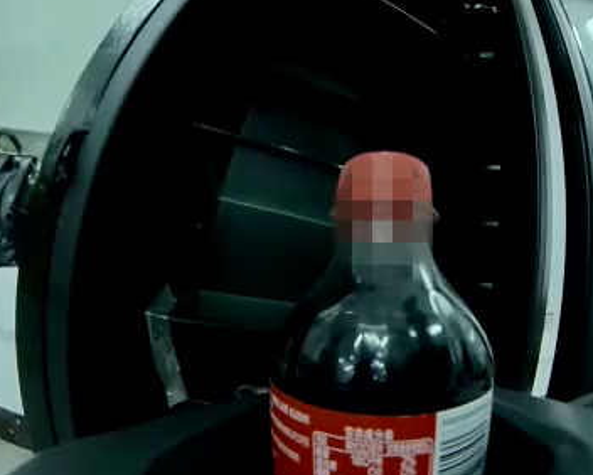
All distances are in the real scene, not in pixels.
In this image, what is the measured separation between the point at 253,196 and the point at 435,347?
39.6 cm

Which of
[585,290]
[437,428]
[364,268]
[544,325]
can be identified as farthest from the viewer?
[544,325]

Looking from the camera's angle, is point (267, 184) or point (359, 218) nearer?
point (359, 218)

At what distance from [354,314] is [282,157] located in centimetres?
41.3

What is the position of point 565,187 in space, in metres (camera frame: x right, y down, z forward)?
(0.248, -0.058, 0.157)

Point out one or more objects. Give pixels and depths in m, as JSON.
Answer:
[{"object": "dark cola bottle", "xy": [381, 428], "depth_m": 0.040}]

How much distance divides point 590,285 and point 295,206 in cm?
40.2

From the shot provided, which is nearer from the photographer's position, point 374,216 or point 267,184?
point 374,216

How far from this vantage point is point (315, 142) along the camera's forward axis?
455mm

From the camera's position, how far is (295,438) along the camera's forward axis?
0.052 metres

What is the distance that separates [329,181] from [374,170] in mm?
394

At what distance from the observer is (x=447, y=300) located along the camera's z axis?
55 mm

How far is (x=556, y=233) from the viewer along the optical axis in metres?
0.164

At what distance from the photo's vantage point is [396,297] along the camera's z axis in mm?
55

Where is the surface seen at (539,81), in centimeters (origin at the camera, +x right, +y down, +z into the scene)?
(27.1, -20.3, 19.4)

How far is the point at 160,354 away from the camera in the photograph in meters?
0.170

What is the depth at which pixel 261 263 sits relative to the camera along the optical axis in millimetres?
409

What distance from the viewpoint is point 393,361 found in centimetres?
4.5
